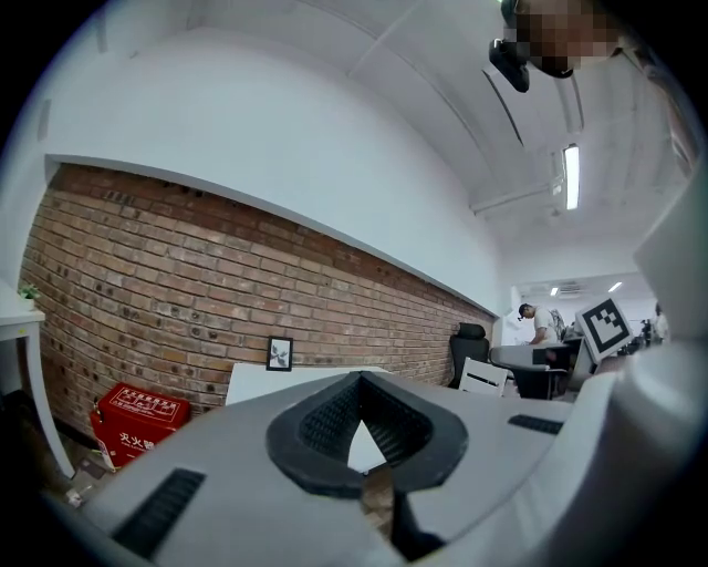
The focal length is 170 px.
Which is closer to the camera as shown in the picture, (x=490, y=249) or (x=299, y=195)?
(x=299, y=195)

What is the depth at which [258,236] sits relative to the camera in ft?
2.263

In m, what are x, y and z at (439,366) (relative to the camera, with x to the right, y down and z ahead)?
(0.807, 0.773, 1.420)

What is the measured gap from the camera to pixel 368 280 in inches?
40.31

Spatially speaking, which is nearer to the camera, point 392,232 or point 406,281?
point 392,232

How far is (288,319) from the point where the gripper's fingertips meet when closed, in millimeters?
716

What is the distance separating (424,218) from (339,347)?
112.2 cm

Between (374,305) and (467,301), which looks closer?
(374,305)

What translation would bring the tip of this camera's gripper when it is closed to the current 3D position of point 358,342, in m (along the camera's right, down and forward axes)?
(0.010, 0.279, 0.834)

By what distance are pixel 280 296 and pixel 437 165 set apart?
207.9cm

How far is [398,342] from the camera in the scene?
1126 mm

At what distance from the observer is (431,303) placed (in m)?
1.397

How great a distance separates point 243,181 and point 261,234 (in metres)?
0.247

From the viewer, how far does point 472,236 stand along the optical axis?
6.161 ft

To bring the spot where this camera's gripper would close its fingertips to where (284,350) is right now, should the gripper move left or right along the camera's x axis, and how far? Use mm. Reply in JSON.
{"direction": "left", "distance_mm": 325}

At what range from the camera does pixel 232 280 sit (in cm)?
61.9

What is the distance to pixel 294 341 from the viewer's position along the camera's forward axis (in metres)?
0.745

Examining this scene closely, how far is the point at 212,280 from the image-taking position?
1.872ft

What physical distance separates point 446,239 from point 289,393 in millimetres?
1646

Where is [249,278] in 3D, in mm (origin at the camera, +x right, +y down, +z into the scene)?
(-466, -32, 659)

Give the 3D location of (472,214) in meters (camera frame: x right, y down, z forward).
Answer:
(1.702, -1.044, 2.029)

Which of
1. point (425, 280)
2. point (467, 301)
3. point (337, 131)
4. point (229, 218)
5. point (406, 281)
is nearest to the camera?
point (229, 218)

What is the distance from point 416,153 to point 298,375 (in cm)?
196.8

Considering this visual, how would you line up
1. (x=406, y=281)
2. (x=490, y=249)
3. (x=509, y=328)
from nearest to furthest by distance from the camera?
(x=406, y=281) < (x=490, y=249) < (x=509, y=328)

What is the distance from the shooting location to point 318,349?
0.803 metres

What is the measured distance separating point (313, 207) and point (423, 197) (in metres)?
1.000

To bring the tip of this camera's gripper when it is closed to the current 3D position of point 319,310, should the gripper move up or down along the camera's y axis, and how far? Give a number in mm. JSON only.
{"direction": "down", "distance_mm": 73}
